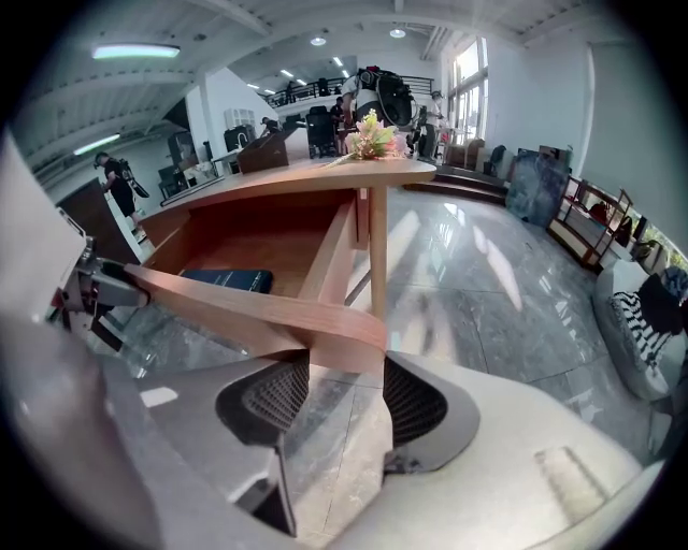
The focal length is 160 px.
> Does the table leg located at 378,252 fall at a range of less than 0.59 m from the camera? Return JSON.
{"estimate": true}
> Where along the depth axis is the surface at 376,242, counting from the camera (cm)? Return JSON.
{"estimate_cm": 27.1}
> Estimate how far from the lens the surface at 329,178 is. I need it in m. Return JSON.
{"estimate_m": 0.162}
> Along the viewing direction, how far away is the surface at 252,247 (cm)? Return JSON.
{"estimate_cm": 20.8}
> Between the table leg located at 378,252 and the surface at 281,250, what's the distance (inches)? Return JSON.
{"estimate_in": 6.6}
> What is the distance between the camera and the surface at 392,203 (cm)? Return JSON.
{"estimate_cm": 141.6}
